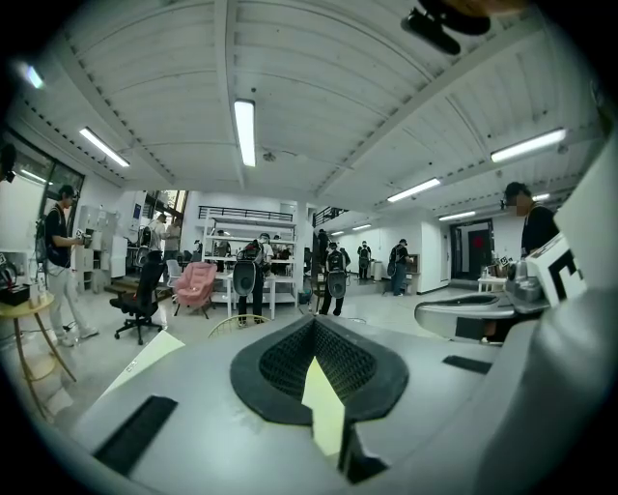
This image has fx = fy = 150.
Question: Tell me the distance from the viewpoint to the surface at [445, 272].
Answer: About 441.0cm.

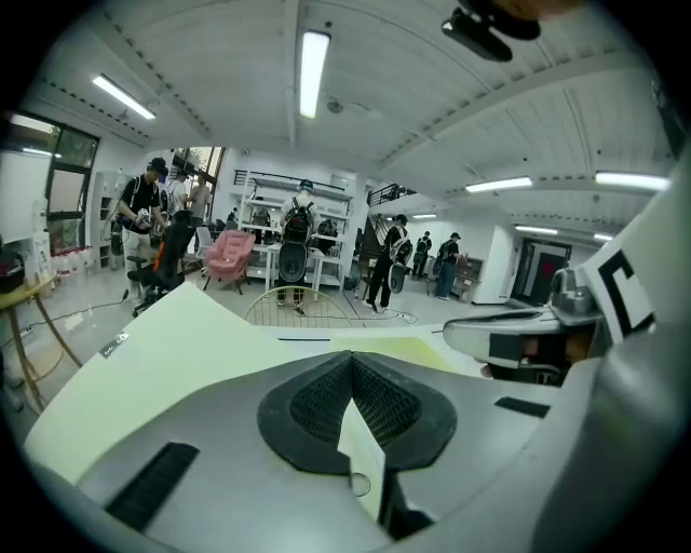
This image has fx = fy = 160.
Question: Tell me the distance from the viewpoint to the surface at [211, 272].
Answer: About 191.8cm.

